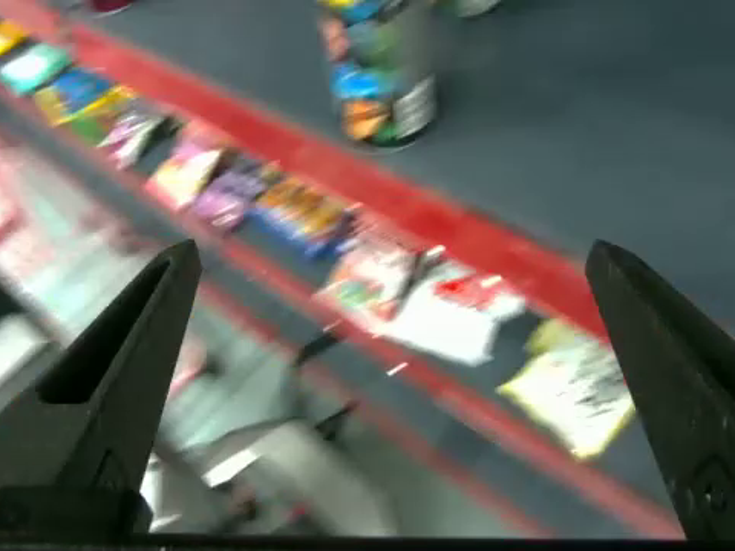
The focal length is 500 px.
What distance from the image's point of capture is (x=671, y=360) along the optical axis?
0.09 m

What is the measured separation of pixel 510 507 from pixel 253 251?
2.248ft

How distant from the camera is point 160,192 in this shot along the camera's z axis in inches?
37.24

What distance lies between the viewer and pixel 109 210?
1.52m

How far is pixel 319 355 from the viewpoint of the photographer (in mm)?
1162

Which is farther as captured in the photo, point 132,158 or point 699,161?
point 132,158

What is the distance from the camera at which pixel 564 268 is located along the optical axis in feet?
0.99

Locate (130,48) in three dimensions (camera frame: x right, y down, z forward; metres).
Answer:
(-0.227, -0.218, 0.472)

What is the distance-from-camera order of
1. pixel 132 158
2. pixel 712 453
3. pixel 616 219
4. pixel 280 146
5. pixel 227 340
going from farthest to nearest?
pixel 227 340, pixel 132 158, pixel 280 146, pixel 616 219, pixel 712 453

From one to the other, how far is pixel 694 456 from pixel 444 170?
0.28 metres

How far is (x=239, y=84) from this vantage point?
1.379 feet

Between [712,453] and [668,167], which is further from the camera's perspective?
[668,167]

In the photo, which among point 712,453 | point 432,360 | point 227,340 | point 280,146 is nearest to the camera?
point 712,453

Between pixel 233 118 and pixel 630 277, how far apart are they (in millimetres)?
378

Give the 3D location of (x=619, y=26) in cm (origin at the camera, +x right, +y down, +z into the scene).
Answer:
(19.3, -19.1, 39.1)

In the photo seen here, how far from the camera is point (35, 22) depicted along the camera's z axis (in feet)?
1.85

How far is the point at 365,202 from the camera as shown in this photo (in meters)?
0.37

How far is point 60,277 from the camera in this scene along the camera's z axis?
1539 mm

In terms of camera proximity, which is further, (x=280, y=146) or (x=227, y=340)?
(x=227, y=340)

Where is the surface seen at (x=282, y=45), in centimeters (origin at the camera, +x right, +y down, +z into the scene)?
(-7.6, -20.5, 44.4)

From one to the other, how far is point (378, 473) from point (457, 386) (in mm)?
542

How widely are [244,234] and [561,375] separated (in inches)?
21.46
